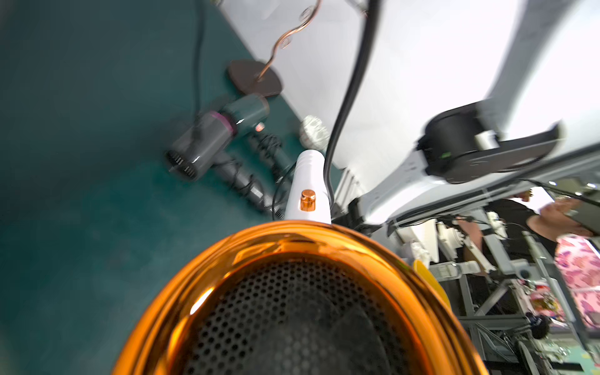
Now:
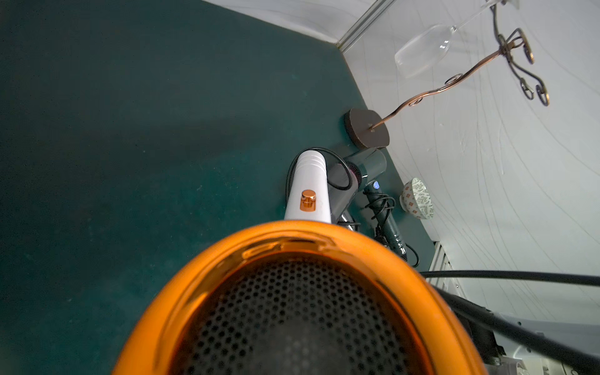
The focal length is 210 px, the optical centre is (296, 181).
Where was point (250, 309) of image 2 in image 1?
on the gripper
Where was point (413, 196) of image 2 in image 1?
[306, 132]
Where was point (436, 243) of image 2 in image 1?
[344, 169]
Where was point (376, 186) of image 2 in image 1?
[260, 127]
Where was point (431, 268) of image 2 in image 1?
[339, 190]
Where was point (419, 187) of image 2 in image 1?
[316, 123]
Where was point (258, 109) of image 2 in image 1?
[106, 74]
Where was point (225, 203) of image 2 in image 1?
[77, 170]
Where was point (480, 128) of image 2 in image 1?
[350, 58]
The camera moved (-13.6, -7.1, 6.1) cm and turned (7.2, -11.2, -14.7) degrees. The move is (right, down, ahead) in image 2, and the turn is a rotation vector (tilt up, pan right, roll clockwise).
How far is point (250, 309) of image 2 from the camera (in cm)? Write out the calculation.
In image 1: it moves with the camera, so can't triangulate
Estimated depth ≈ 6.1 cm
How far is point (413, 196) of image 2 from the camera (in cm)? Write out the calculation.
In image 1: (306, 132)
Lens distortion: small
Without the rotation = (306, 132) rotated by (-7.2, 11.2, 14.7) degrees = (356, 167)
Disparity in x = 356 - 413 = -57 px
Pixels from centre = 356 - 296 = 60 px
Depth = (focal length * move right - pixels from centre * move ahead) / disparity = (210 * (-13.6) - 60 * 6.1) / (-57) = (-2856 - 366) / (-57) = -3222 / (-57) = 56.5 cm
